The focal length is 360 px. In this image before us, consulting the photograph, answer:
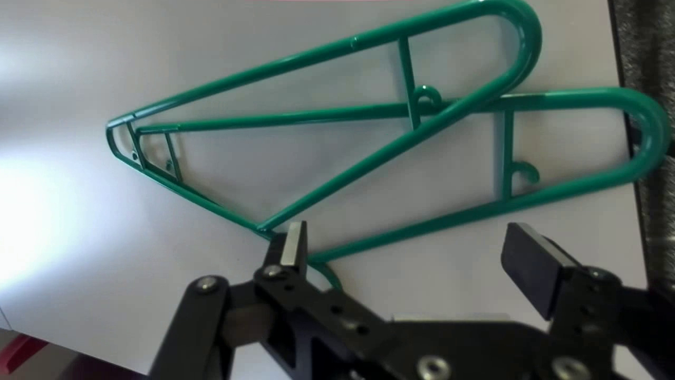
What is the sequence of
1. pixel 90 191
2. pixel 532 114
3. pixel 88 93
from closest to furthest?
pixel 532 114 → pixel 88 93 → pixel 90 191

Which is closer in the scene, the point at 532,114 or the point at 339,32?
the point at 532,114

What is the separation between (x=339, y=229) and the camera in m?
0.277

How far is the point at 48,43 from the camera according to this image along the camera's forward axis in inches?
16.72

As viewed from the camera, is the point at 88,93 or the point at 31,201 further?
the point at 31,201

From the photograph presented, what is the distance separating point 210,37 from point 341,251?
19.7cm

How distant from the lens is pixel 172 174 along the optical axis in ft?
1.223

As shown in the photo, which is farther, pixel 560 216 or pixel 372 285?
pixel 372 285

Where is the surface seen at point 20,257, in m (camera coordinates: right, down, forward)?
(-0.678, 0.148, 0.787)

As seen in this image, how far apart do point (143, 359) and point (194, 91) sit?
0.499 metres

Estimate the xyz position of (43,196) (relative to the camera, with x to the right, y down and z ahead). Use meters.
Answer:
(-0.472, 0.011, 0.591)

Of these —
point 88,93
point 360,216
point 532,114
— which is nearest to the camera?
point 532,114

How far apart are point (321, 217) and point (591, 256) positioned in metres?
0.173

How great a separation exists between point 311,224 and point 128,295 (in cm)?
40.0

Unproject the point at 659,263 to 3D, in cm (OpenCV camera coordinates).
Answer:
(15.9, 3.6, 17.5)

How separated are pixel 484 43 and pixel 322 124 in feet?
0.374

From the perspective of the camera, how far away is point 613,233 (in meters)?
0.182

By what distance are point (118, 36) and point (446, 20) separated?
316 mm

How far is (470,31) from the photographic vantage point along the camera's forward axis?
0.187 metres

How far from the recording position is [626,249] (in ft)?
0.593

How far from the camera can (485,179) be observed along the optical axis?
20.6 centimetres

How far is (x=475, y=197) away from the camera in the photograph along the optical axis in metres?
0.212

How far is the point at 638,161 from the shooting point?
0.524 feet
